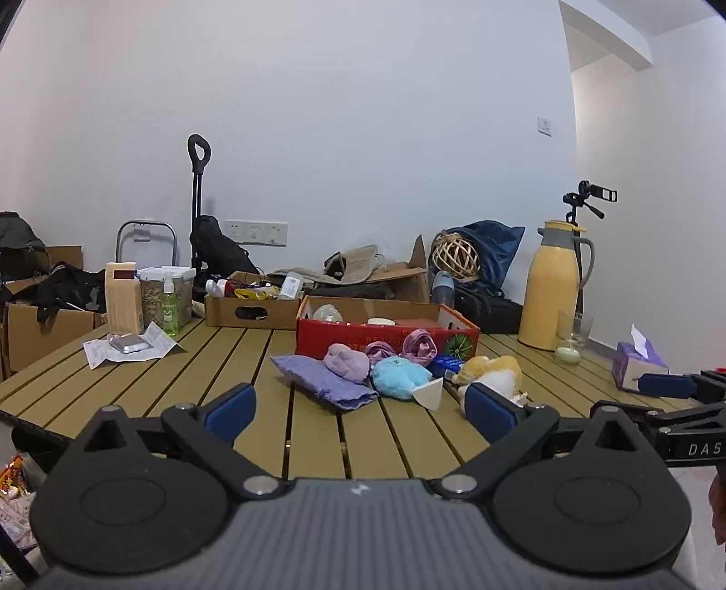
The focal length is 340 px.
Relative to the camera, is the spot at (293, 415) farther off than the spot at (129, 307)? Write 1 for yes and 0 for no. 0
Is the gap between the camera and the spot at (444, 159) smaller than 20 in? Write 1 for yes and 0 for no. 0
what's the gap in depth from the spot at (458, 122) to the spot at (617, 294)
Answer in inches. 24.9 in
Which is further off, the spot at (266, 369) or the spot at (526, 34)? the spot at (526, 34)
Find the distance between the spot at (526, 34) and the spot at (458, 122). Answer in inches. 31.2 in
